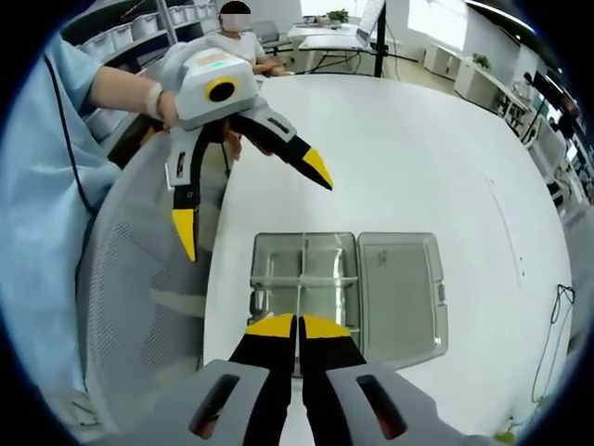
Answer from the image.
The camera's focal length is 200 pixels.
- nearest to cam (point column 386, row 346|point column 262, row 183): point column 386, row 346
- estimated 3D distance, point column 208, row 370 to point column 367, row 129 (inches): 17.4
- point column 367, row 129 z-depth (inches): 14.3
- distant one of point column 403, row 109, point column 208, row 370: point column 403, row 109
